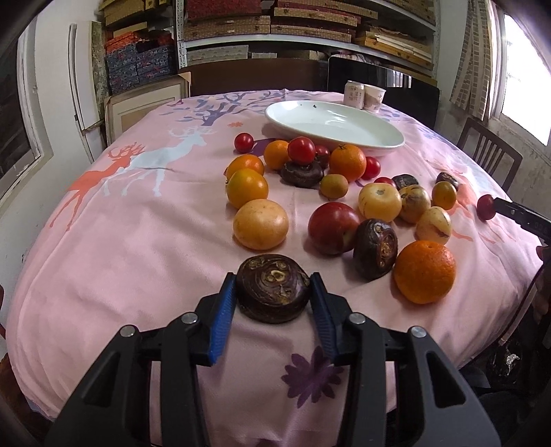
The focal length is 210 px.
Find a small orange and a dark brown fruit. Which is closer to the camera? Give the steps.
Small orange: pixel (247, 160), depth ≈ 20.9 cm
Dark brown fruit: pixel (272, 284), depth ≈ 10.6 cm
Depths: 10.6 < 20.9
Closer: dark brown fruit
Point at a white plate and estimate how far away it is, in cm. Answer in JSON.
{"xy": [330, 123], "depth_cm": 38.8}
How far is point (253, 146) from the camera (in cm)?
30.6
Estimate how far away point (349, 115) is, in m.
0.410
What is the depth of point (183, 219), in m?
0.184
